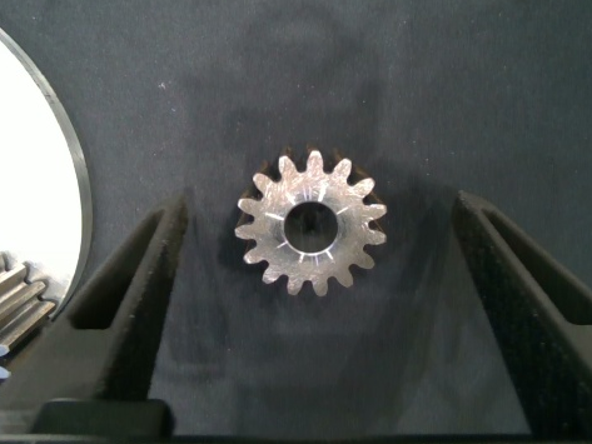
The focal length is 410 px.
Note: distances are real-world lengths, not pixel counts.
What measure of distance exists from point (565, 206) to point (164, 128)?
0.132 meters

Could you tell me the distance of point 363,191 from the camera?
119mm

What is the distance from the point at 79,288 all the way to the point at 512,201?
0.152 metres

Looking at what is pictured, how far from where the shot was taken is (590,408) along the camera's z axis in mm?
70

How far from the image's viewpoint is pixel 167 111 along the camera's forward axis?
126 mm

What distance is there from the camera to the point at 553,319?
3.22 inches

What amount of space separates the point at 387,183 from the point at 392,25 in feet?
0.154

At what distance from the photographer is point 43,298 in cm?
13.7

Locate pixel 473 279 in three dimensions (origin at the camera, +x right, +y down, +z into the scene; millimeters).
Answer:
(51, 16, 118)

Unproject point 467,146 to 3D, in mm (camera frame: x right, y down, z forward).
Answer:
(54, -24, 129)

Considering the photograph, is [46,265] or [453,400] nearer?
[46,265]

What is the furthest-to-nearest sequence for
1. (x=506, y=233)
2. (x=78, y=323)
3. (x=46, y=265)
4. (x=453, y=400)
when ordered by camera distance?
(x=453, y=400)
(x=46, y=265)
(x=506, y=233)
(x=78, y=323)

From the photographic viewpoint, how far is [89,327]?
8.1 centimetres

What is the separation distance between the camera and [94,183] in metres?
0.133

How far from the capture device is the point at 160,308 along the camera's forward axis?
0.102 metres

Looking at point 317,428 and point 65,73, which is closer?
point 65,73

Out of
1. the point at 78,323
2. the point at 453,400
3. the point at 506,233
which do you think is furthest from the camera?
the point at 453,400

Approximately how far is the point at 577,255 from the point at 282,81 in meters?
0.114

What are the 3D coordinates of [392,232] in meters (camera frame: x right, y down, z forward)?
(0.032, 0.003, 0.137)

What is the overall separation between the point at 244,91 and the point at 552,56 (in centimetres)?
9.2

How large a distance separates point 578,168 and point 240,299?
0.119 metres

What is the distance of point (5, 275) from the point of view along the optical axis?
125 millimetres
